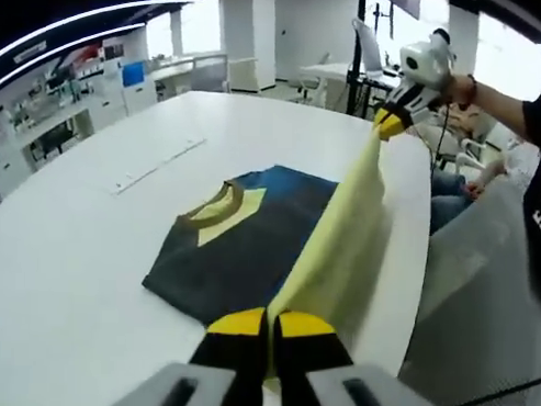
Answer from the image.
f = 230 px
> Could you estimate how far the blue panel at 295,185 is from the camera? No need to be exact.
0.42 metres
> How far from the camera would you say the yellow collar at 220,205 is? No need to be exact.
0.39 metres
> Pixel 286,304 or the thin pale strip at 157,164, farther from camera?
the thin pale strip at 157,164
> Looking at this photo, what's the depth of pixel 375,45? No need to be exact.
0.78 metres
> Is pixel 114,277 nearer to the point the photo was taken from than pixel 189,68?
yes
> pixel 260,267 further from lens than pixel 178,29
no
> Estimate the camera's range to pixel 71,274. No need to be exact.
0.27 metres
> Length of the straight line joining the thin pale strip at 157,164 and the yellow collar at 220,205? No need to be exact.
0.25 metres
